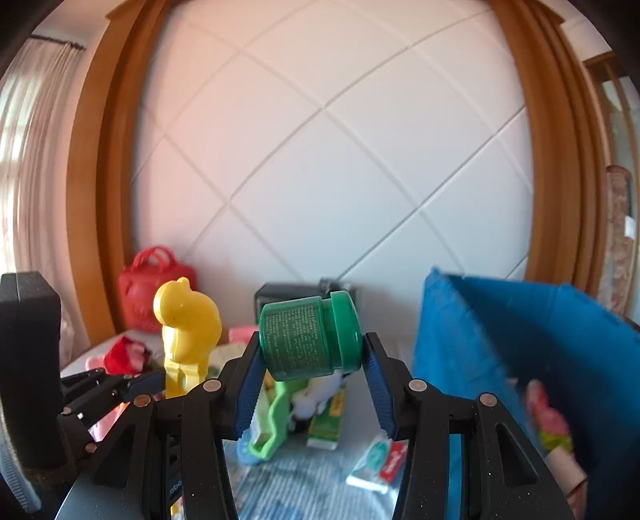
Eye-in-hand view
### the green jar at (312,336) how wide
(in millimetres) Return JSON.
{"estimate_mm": 46}

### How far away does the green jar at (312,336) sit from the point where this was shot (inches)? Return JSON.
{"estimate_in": 4.3}

